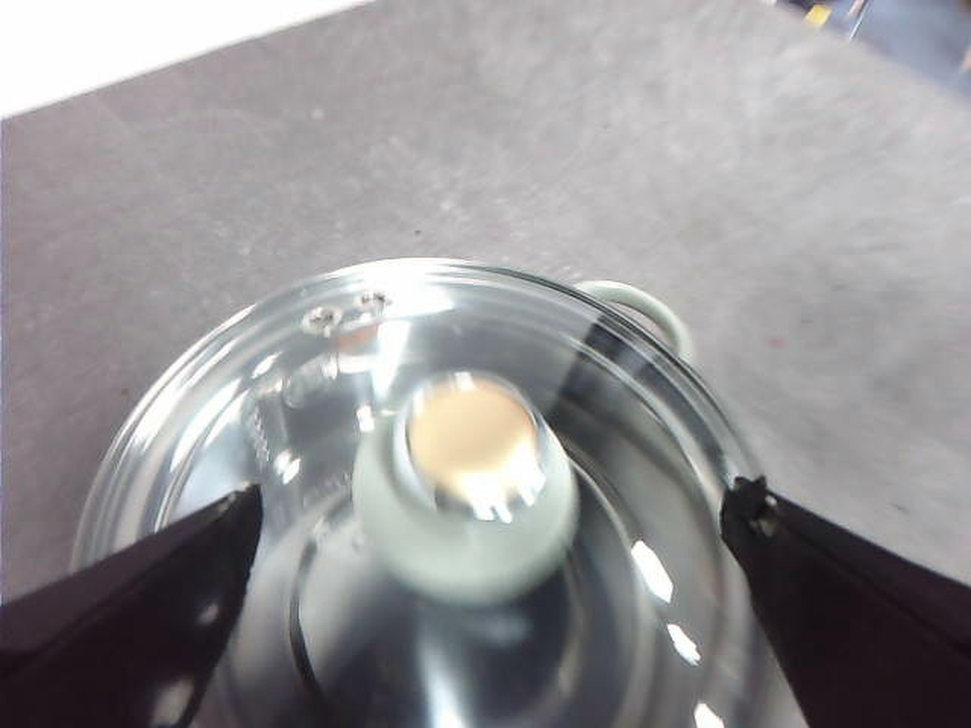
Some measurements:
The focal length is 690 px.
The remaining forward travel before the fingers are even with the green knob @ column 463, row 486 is 6 cm.
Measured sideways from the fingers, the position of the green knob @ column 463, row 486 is 1 cm left.
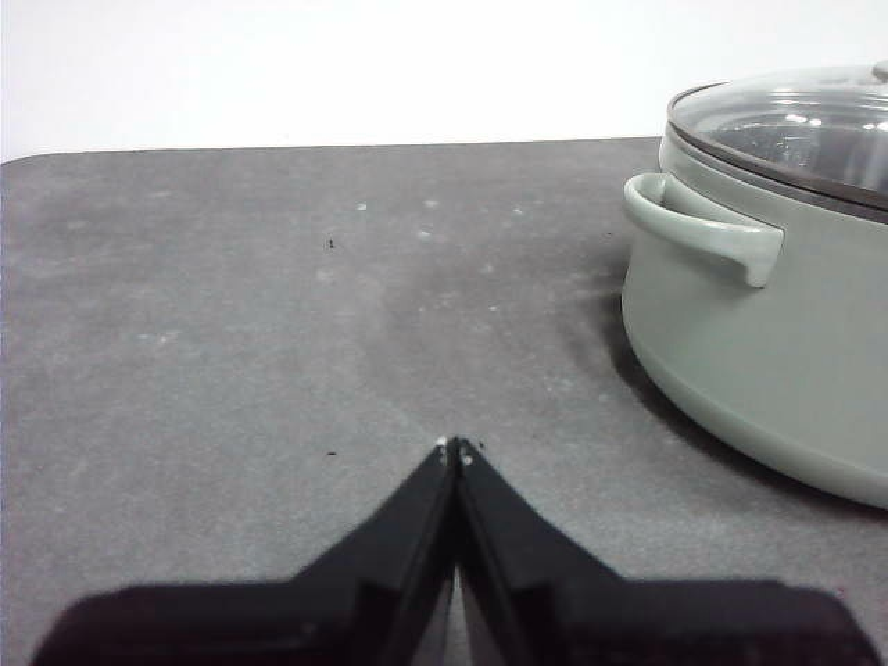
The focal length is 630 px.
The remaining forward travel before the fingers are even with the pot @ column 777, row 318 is 12 cm.
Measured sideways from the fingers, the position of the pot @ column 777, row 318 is 13 cm right.
